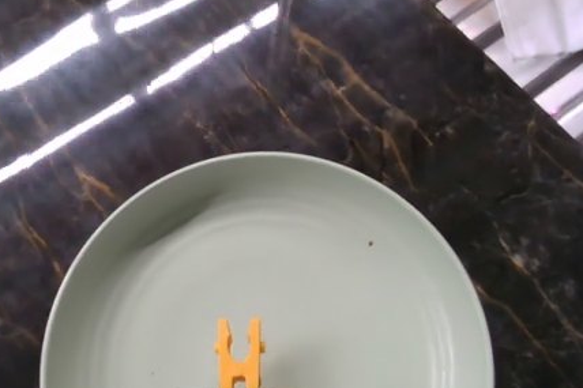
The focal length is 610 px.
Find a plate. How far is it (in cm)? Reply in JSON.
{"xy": [264, 236], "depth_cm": 31.2}
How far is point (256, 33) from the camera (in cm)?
35.7
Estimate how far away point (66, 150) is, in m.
0.34
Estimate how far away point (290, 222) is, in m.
0.31
